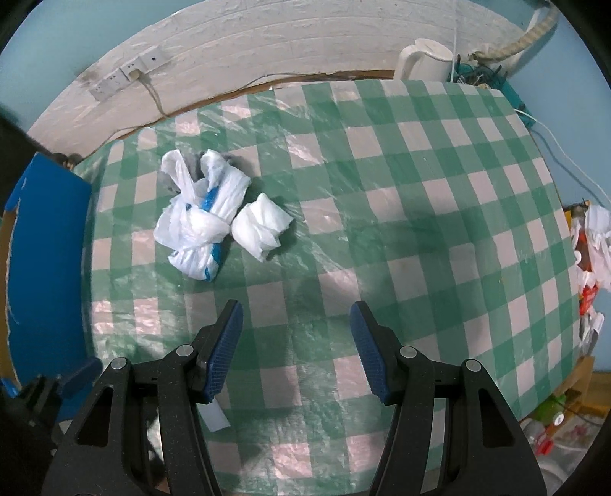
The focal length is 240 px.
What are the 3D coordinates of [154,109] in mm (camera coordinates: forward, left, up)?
(673, 543, 529)

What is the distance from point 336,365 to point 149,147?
30.0cm

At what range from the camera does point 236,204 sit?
185 millimetres

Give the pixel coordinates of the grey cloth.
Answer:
(192, 164)

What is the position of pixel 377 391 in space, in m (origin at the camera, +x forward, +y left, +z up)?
(0.068, -0.029, -0.051)

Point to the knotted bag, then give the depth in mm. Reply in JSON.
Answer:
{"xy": [199, 225], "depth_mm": 173}

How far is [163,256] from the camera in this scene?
202 millimetres

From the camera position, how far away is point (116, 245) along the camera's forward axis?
7.89 inches

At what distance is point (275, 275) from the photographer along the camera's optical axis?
19.3 centimetres

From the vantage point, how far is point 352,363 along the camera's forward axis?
166mm

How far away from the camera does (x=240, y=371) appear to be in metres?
0.173

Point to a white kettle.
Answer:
(424, 57)

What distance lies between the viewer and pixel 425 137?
20.3 cm

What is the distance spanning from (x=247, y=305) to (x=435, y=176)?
214mm

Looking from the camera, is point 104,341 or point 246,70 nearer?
point 104,341

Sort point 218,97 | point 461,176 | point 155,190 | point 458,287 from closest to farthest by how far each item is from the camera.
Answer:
point 458,287, point 461,176, point 155,190, point 218,97

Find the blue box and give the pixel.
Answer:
[46,248]

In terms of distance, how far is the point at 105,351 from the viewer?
16.8 cm

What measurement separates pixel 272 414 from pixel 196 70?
0.881m

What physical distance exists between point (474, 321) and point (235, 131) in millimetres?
296
